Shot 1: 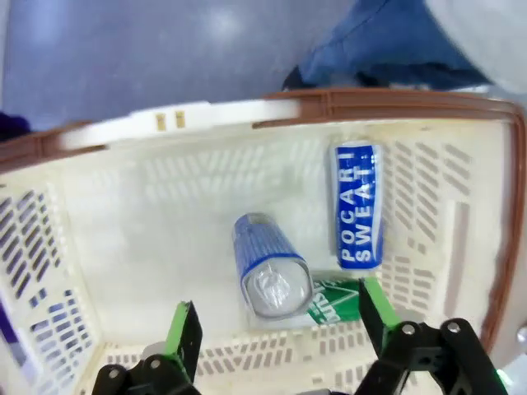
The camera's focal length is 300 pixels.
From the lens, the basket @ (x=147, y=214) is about 0.30 metres away.
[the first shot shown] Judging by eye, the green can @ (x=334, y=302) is 0.30 metres from the camera.
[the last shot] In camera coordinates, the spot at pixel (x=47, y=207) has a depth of 0.25 metres.
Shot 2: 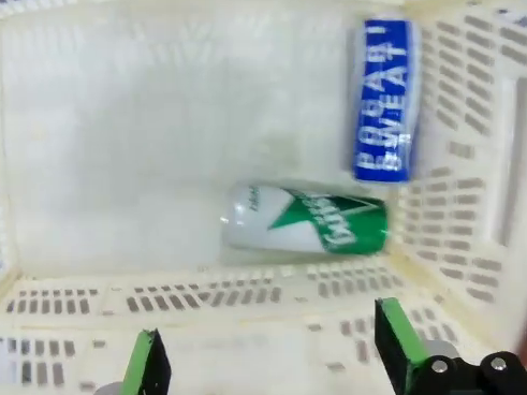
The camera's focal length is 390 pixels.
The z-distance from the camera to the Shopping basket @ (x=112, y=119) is 0.29 metres.
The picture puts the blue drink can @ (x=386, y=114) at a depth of 0.28 metres.
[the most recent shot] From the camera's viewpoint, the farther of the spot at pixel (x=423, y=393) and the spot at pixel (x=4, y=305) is the spot at pixel (x=4, y=305).
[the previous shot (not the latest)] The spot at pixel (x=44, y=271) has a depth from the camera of 0.23 metres.
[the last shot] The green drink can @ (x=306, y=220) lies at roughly 0.30 metres from the camera.
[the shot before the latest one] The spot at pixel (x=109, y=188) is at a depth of 0.29 metres.
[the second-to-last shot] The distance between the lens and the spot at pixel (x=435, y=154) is 0.21 metres.
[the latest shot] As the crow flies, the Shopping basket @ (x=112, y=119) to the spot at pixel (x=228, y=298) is 0.17 metres.
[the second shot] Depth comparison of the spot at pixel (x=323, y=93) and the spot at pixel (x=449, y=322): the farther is the spot at pixel (x=323, y=93).
